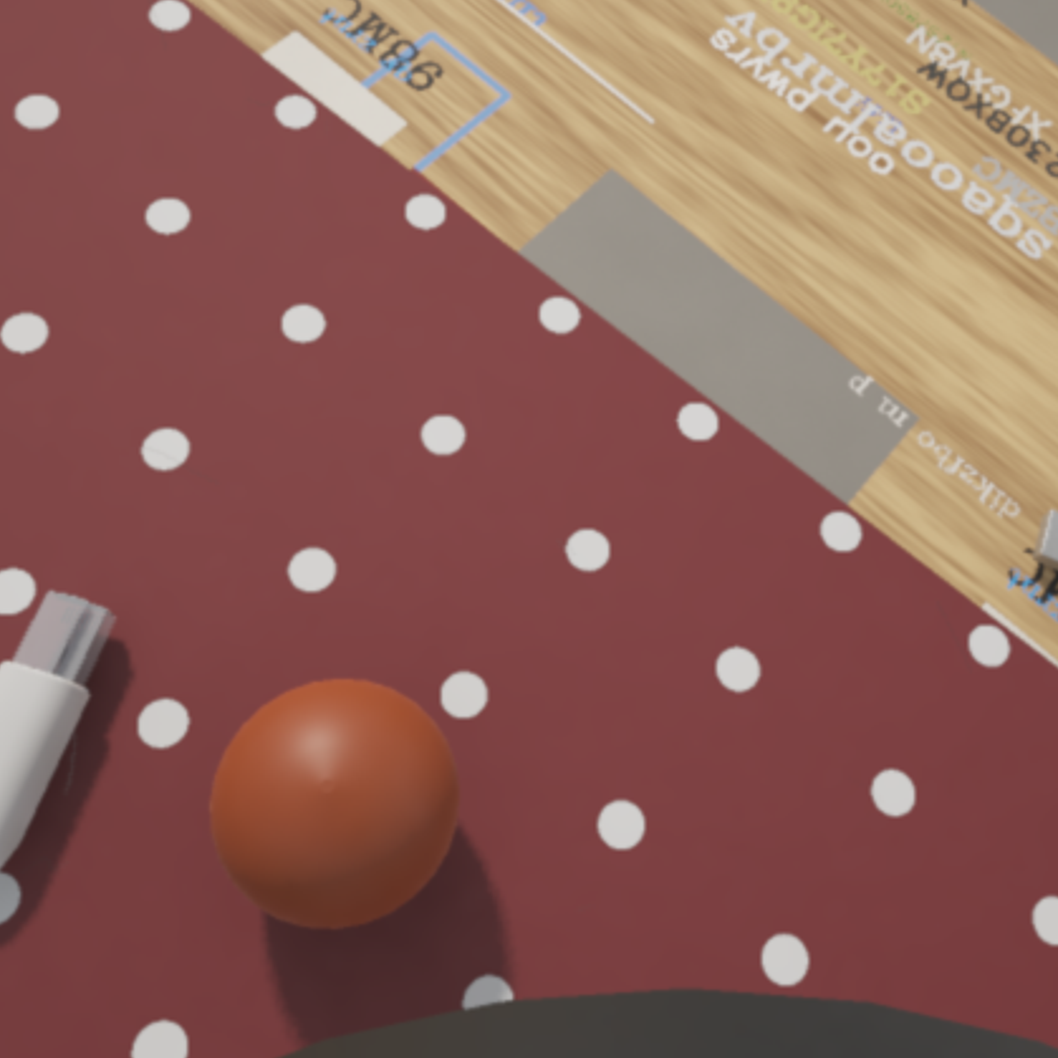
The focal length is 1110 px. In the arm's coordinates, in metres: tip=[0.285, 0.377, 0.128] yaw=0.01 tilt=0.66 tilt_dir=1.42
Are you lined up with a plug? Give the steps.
Plug: pixel (16, 738)
Going straight down, the gripper lands at: (515, 901)
Offset right in the image: about -0.091 m
Offset up in the image: about 0.027 m
Image right, in the arm's axes = (cos(yaw), sin(yaw)) = (cos(0.01), sin(0.01)) = (1.000, 0.010)
Image up, in the arm's axes = (-sin(yaw), cos(yaw)) = (-0.010, 1.000)
Move = offset right * image right + offset up * image up = -0.091 * (1.000, 0.010) + 0.027 * (-0.010, 1.000) = (-0.091, 0.026) m
New position = tip + move = (0.285, 0.377) + (-0.091, 0.026) = (0.194, 0.403) m
Distance to move = sqrt((-0.091)^2 + 0.026^2) = 0.095 m
Lined up (within 0.02 m)? 0.095 >= 0.02, so no
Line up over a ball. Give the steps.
Ball: pixel (334, 804)
Going straight down, the gripper lands at: (515, 901)
Offset right in the image: about -0.032 m
Offset up in the image: about 0.013 m
Image right, in the arm's axes = (cos(yaw), sin(yaw)) = (cos(0.01), sin(0.01)) = (1.000, 0.010)
Image up, in the arm's axes = (-sin(yaw), cos(yaw)) = (-0.010, 1.000)
Move = offset right * image right + offset up * image up = -0.032 * (1.000, 0.010) + 0.013 * (-0.010, 1.000) = (-0.032, 0.013) m
New position = tip + move = (0.285, 0.377) + (-0.032, 0.013) = (0.253, 0.390) m
Distance to move = sqrt((-0.032)^2 + 0.013^2) = 0.035 m
Lined up already (within 0.02 m)? 0.035 >= 0.02, so no
